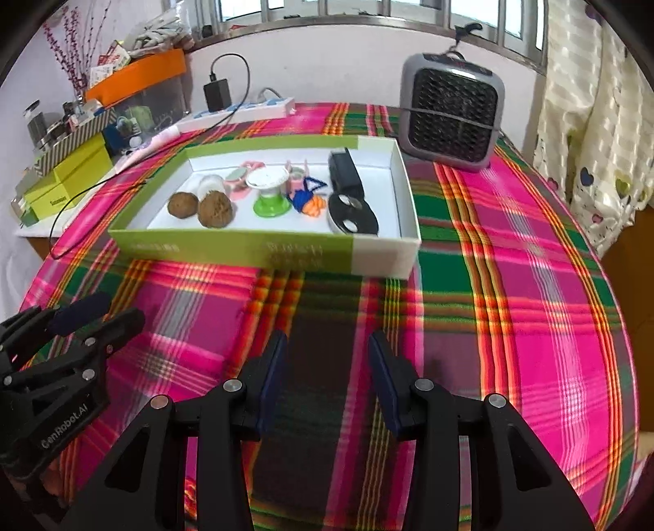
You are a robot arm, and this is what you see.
Query: Kindly provide the distance between the grey fan heater located at (450, 114) and the black charger located at (217, 95). Answer in metres. Tell me briefly.
Result: About 0.413m.
Query: 0.1m: is the grey fan heater located at (450, 114) farther than that from the camera?
Result: yes
Query: The black charger located at (217, 95) is how far from the camera in metres? Tell me briefly.
Result: Depth: 0.359m.
Query: Can you tell how far point (330, 172) is from the camera in metres? Tell me briefly.
Result: About 0.208m from the camera.
